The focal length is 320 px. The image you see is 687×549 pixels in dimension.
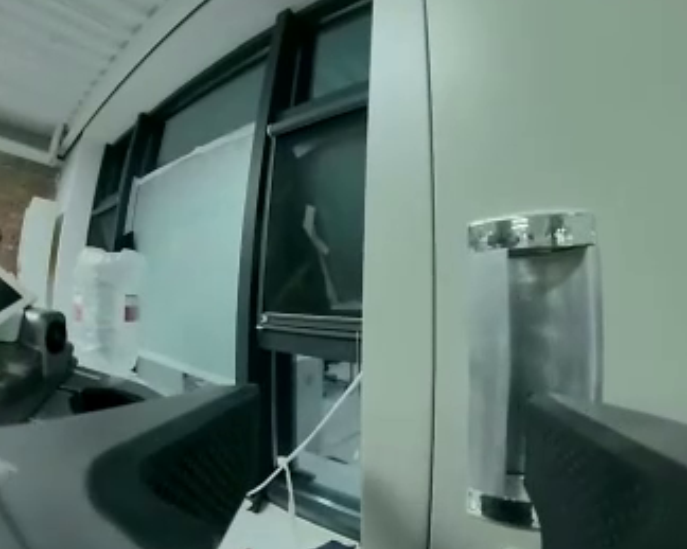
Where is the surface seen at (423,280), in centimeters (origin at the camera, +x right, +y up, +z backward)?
(2.9, -0.3, -11.6)

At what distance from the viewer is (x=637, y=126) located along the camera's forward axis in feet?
0.239

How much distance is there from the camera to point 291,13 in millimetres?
1320

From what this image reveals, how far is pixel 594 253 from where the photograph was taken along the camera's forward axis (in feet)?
0.269

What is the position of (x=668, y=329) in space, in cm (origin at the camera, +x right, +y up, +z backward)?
(9.6, -2.0, -6.7)

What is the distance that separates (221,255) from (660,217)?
157.6 centimetres

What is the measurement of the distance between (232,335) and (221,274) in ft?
0.952

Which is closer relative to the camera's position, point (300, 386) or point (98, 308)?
point (98, 308)

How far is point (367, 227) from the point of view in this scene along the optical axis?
0.132 meters

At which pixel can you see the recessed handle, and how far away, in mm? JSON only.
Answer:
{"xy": [533, 333], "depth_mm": 92}

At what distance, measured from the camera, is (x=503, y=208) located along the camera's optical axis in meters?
0.100

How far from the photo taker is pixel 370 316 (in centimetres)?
12.8

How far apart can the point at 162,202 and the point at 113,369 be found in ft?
4.237

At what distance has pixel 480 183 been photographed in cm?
10.5

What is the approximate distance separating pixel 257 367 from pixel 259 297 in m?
0.265

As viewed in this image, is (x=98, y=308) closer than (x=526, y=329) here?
No

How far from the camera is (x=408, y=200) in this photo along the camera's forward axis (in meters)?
0.122

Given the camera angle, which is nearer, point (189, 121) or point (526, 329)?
point (526, 329)
